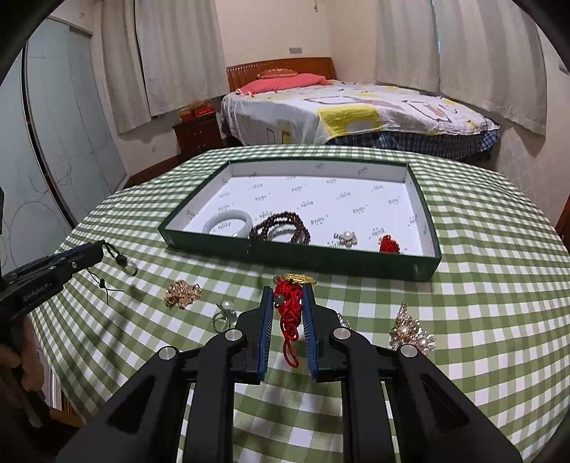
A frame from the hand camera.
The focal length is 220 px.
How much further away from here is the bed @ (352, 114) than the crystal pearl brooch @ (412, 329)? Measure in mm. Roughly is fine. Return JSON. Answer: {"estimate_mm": 414}
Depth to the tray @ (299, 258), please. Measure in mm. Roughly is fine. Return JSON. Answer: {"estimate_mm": 207}
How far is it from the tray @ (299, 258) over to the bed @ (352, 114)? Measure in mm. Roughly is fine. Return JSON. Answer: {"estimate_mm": 547}
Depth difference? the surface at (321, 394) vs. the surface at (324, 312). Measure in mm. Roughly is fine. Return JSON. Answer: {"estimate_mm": 33}
